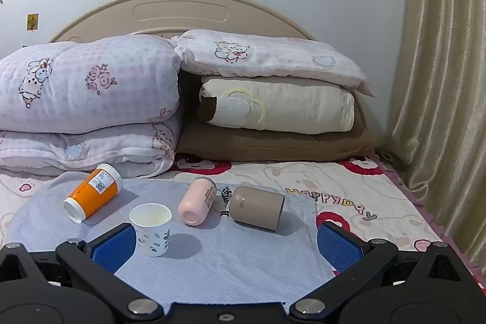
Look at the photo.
### Would a block dropped immediately to the image-left of the taupe cup @ (x=257, y=207) crowd the space between the taupe cup @ (x=257, y=207) and the white lid? Answer in JSON.
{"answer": "yes"}

### Spin the picture half a turn in its own plane. Which side of the taupe cup @ (x=257, y=207) is the white lid on then, right or left? Answer in JSON.
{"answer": "right"}

